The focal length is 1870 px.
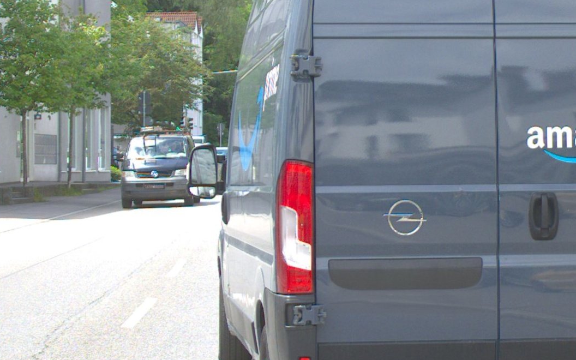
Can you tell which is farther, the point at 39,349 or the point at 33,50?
the point at 33,50

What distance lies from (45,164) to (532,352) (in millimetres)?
56089

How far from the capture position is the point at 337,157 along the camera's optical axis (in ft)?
26.5

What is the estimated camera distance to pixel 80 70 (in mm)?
52977

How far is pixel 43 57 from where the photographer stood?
52545 millimetres

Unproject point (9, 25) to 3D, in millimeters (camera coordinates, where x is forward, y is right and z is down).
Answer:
(53154, -7903, -4336)

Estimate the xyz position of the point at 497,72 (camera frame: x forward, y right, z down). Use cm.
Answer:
(819, 92, -47)

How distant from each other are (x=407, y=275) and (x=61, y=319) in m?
8.86

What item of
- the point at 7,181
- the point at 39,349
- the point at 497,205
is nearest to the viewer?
the point at 497,205

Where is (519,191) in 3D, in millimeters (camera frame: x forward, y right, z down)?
(8238, 1023, 52)

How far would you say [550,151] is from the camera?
26.9 ft

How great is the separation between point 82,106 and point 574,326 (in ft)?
172

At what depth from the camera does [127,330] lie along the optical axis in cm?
1550

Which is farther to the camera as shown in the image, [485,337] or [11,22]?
[11,22]

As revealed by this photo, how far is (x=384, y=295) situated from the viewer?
27.0 feet

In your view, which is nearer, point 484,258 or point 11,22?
point 484,258

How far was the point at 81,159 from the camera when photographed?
68684 millimetres

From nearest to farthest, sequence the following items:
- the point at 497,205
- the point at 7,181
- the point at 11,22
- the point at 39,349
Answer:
the point at 497,205
the point at 39,349
the point at 7,181
the point at 11,22

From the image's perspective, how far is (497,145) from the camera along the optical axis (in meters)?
8.20

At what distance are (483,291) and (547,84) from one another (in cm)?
95

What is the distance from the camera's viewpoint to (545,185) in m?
8.25

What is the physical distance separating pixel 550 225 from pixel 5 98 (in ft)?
148

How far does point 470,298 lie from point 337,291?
60cm
